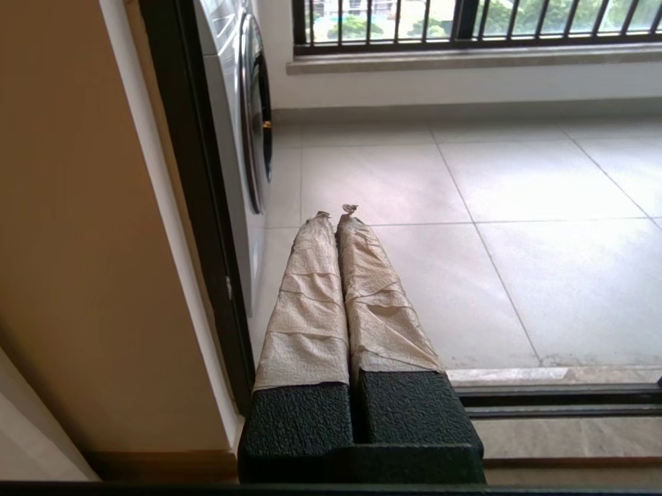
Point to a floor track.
563,399

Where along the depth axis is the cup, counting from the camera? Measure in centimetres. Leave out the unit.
Not in frame.

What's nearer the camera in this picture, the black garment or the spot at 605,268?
Not found.

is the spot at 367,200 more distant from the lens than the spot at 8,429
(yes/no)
Yes.

